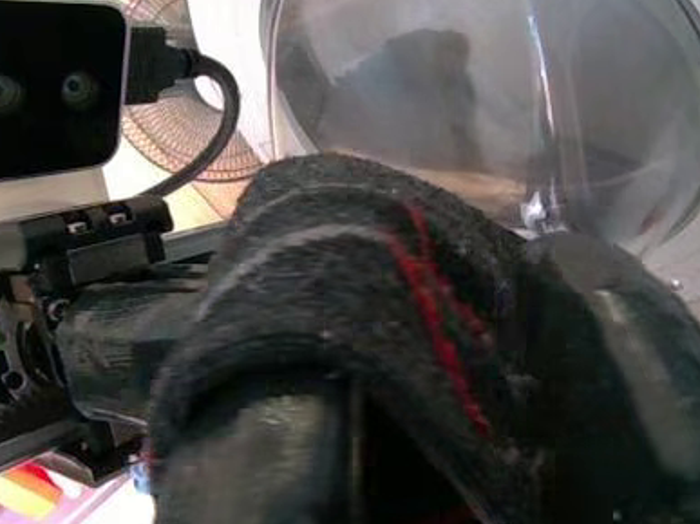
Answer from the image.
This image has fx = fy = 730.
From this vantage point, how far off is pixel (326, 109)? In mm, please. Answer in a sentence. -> Measured from the camera, pixel (326, 109) is 517 millimetres away.
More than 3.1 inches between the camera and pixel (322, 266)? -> No.
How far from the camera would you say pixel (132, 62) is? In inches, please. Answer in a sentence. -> The camera is separated from pixel (132, 62) by 7.0 inches.
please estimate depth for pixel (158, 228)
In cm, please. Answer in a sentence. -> Pixel (158, 228) appears at a camera distance of 16.7 centimetres.
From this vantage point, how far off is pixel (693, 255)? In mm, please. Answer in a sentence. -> The camera is separated from pixel (693, 255) by 437 millimetres.
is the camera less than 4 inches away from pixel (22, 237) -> No.
